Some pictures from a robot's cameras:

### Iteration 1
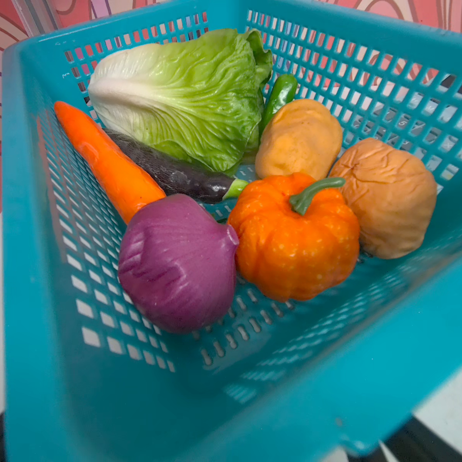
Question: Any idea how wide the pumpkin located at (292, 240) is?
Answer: ~0.070 m


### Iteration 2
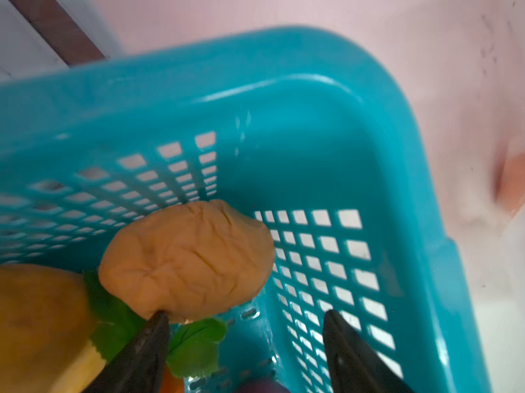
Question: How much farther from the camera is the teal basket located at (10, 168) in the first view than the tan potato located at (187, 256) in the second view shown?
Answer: 0.029 m

